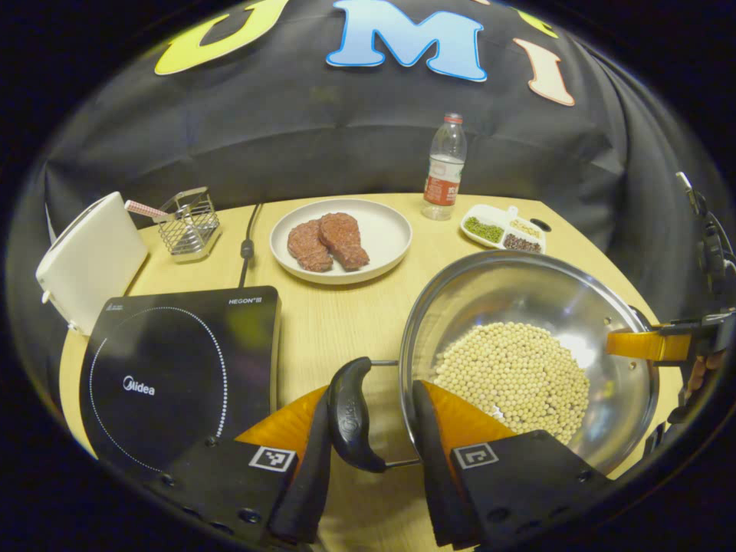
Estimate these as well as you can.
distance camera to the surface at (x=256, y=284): 31.8 centimeters.
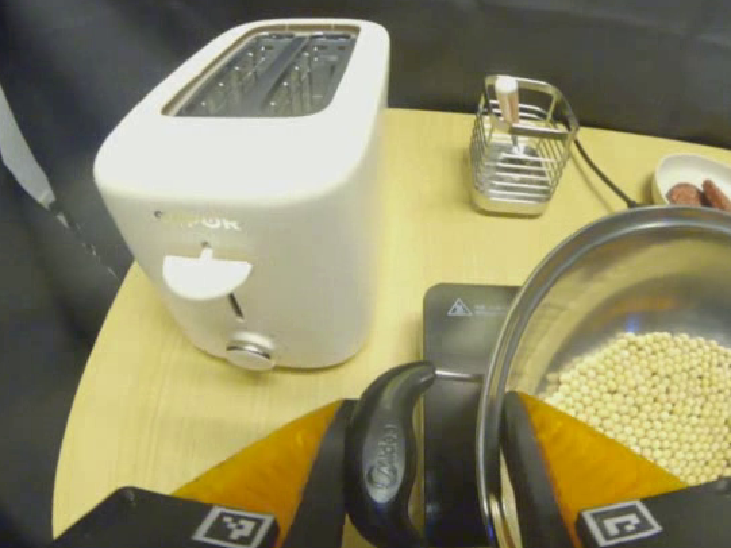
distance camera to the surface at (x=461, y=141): 47.0 centimeters.
